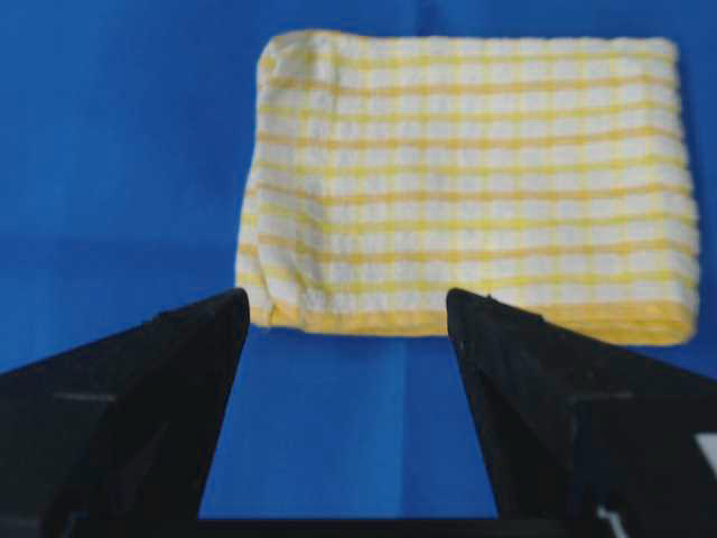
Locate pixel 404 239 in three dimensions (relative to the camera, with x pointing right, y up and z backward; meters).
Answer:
(0.021, 0.017, -0.301)

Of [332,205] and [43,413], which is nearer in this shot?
[43,413]

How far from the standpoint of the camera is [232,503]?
0.278 meters

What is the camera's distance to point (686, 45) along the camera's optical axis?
0.322 m

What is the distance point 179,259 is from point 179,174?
0.042 meters

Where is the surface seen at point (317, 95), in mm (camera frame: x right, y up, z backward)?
(-16, 81, -323)

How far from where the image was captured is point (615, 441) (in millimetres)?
77

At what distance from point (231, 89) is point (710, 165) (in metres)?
0.214

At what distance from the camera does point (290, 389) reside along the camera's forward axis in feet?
0.957

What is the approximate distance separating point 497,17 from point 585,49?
0.045m

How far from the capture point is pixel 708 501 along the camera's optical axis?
0.067 m

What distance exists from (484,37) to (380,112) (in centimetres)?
6.4

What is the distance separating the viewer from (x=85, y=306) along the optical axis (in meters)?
0.312

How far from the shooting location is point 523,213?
29.9 cm

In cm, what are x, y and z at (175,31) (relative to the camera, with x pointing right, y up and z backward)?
(-8.7, 12.1, -35.6)

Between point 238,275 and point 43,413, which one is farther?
point 238,275

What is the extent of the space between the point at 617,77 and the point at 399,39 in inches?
3.80

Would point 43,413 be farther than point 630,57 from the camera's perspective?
No

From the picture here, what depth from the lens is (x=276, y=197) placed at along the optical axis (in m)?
0.305

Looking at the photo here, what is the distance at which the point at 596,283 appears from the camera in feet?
0.926

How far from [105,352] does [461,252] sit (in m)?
0.211
